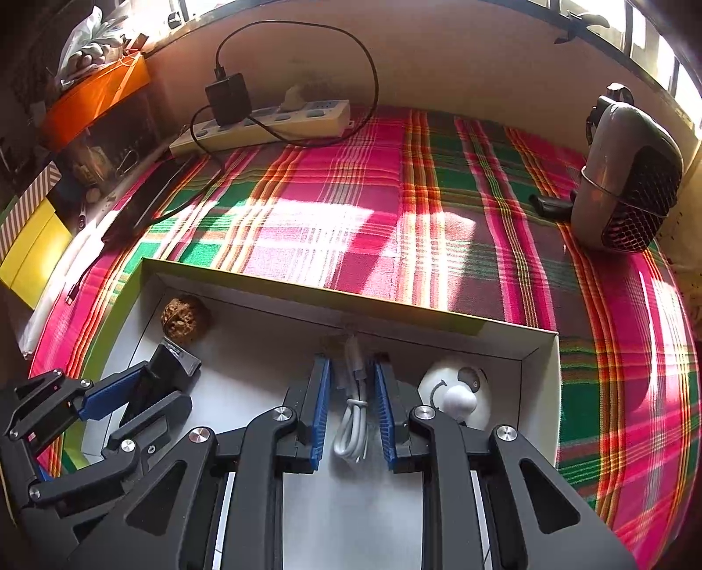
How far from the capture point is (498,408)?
11.1 centimetres

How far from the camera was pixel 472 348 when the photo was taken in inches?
4.80

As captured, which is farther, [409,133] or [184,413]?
[409,133]

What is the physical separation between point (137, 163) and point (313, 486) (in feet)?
1.82

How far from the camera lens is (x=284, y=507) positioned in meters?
0.10

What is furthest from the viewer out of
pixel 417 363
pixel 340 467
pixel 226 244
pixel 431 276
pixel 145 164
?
pixel 145 164

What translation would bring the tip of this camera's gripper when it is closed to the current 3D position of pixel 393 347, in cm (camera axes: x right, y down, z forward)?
(2.1, -1.0, 0.3)

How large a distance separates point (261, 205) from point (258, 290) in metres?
0.11

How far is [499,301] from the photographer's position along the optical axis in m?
0.15

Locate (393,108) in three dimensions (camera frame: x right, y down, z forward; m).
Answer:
(0.064, -0.265, 0.316)

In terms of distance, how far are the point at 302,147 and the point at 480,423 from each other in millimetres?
288

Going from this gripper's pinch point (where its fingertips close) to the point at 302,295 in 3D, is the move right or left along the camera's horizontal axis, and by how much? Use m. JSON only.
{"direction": "left", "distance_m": 0.022}

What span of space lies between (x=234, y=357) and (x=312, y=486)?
0.263 ft

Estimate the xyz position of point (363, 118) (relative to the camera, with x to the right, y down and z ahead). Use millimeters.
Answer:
(19, -227, 296)

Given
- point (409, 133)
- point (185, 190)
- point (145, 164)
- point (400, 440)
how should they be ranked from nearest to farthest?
point (400, 440) → point (185, 190) → point (409, 133) → point (145, 164)

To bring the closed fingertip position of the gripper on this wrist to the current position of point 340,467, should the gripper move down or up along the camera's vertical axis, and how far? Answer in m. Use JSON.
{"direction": "down", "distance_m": 0.043}

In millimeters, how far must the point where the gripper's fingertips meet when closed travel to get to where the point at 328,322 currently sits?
26

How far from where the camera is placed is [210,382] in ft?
0.43

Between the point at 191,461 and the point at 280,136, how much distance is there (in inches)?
11.93

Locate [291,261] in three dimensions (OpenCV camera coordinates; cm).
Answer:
(-3.7, -2.1, 17.0)

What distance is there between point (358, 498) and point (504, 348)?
0.10m

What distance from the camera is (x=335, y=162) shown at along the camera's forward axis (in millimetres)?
235

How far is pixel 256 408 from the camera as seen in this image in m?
0.12

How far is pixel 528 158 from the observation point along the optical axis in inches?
9.43

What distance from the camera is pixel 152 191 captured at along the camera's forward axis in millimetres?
238

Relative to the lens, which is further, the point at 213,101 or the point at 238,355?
the point at 213,101

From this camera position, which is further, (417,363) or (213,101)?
(213,101)
